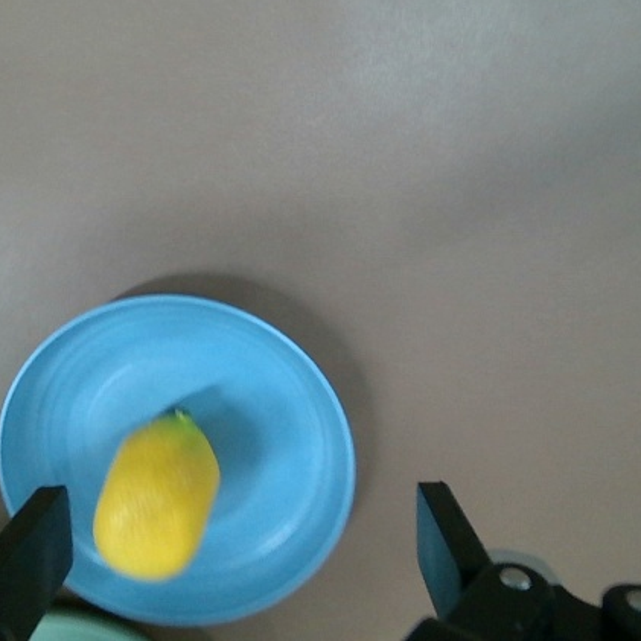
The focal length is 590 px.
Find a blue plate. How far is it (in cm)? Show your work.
Position in the image: (273, 398)
Edges: (68, 323), (288, 593)
Apparent span = √((288 − 68)² + (593 − 323)²) = 348 px
Physical span ≈ 20.2 cm
Distance from the camera = focal length × physical span / apparent span = 590 × 20.2 / 348 = 34.2 cm
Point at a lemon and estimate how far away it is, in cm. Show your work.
Position in the image: (156, 497)
Edges: (130, 575), (187, 415)
Apparent span = √((187 − 130)² + (575 − 415)²) = 170 px
Physical span ≈ 8.6 cm
Distance from the camera = focal length × physical span / apparent span = 590 × 8.6 / 170 = 29.8 cm
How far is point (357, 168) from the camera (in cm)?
31.9
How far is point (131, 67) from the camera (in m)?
0.31
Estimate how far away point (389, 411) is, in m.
0.35
